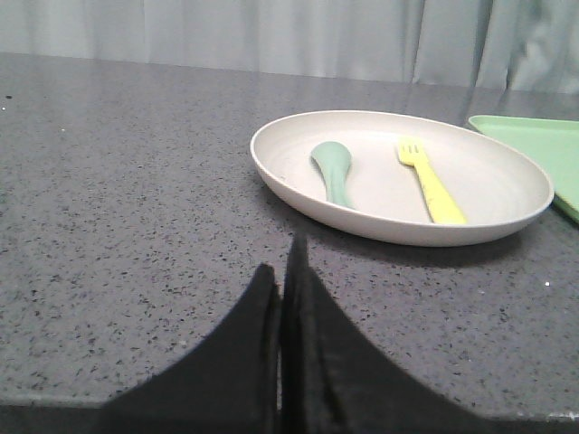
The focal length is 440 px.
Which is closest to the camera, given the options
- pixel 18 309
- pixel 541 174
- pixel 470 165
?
pixel 18 309

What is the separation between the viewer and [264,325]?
0.088 m

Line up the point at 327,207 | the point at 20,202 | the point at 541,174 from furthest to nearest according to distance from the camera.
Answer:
the point at 541,174 > the point at 20,202 > the point at 327,207

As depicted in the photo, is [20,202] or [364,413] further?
[20,202]

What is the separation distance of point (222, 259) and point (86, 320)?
77mm

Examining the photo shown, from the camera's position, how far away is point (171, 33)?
0.711 meters

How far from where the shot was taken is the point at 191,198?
12.71 inches

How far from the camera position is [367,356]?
7.6 centimetres

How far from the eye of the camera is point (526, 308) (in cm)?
23.9

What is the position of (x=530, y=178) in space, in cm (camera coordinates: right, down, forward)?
(18.5, -1.4, 34.5)

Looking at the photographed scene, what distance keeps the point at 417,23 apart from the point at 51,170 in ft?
1.985

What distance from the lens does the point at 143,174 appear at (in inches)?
13.88

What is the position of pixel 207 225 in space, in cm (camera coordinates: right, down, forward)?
(-5.4, 1.9, 29.1)

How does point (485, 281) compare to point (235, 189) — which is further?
point (235, 189)

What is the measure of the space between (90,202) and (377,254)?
0.196m

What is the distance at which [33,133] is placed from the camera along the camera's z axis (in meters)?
0.414

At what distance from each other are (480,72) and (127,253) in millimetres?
701

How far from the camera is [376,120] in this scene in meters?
0.452

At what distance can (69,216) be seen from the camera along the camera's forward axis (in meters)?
0.288

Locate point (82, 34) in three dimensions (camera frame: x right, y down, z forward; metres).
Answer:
(-0.329, -0.257, 0.709)

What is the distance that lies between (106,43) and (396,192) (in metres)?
0.578

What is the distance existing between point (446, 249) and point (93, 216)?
22.9cm

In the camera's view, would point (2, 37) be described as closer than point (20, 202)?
No
